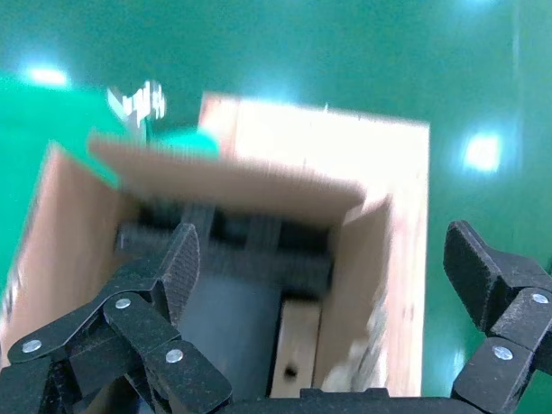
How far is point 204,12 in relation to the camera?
19.86 inches

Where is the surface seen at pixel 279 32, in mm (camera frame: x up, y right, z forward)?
(224, 5, 506)

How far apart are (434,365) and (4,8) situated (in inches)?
27.09

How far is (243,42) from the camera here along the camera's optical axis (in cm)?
50.2

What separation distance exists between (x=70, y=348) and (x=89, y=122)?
1.493 ft

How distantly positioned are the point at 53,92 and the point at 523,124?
60.3 cm

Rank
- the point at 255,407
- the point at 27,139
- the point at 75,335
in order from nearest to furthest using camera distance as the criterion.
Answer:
the point at 255,407, the point at 75,335, the point at 27,139

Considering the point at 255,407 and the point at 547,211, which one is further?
the point at 547,211

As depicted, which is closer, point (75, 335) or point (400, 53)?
point (75, 335)

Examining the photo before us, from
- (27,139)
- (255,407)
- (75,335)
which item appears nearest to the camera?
(255,407)

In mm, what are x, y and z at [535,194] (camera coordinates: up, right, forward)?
(17, 346, 503)

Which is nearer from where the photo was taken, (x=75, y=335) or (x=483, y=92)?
(x=75, y=335)

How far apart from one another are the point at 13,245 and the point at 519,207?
63.3cm

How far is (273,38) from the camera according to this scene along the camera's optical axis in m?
0.504

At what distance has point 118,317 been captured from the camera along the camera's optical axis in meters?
0.097

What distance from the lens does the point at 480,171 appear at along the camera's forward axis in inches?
19.78

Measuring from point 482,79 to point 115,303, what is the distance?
21.81 inches

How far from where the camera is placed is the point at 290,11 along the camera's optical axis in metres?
0.509

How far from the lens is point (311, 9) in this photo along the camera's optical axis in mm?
511

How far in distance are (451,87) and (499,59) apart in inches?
3.22

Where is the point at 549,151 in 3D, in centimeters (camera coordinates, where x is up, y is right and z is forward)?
(7.4, 36.9, 50.8)

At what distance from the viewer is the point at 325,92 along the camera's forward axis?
503 mm

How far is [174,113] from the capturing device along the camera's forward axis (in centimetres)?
49.4
